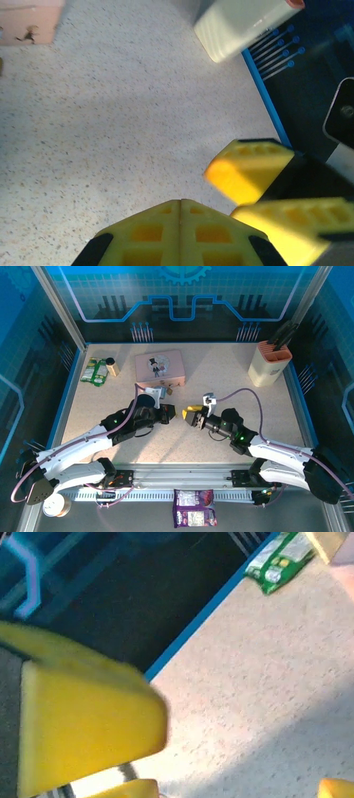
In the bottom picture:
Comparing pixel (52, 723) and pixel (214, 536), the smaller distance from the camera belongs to pixel (52, 723).
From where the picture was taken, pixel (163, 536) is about 29 inches away.
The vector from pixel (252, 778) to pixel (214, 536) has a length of 20 inches.
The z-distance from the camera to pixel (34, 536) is 26 inches.
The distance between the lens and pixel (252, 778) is 15 inches.
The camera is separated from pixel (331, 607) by 19 inches.
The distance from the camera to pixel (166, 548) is 29 inches.
